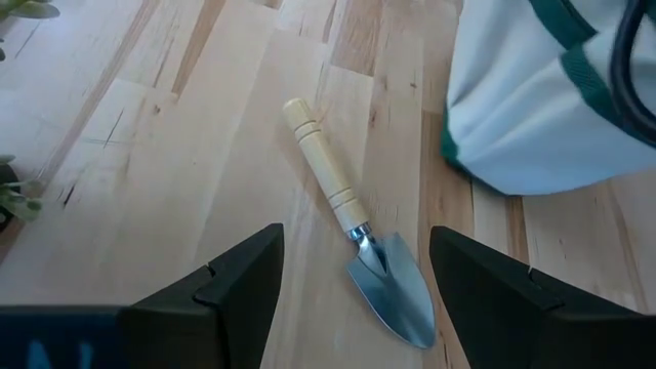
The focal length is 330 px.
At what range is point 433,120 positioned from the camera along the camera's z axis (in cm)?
27.4

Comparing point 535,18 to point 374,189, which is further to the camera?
point 374,189

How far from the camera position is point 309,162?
8.49 inches

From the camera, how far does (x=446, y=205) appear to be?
0.793ft

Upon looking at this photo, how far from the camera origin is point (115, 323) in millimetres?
34

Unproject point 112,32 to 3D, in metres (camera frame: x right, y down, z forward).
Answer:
(-0.157, -0.112, 0.237)

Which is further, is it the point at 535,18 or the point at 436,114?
the point at 436,114

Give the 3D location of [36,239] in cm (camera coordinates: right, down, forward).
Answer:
(-15.6, 2.8, 17.4)

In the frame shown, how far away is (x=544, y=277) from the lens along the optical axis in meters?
0.07

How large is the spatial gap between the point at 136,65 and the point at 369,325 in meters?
0.23

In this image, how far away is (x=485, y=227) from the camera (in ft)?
0.79

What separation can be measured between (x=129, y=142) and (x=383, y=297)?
0.603ft

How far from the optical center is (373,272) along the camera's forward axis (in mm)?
202

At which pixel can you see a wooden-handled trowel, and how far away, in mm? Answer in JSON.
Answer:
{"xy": [359, 256], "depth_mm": 204}

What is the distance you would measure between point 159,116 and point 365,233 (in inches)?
6.11

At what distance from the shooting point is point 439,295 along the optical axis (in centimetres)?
21.2

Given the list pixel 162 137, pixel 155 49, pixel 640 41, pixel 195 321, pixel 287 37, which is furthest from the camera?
pixel 287 37

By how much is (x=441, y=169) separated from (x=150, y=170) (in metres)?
0.20
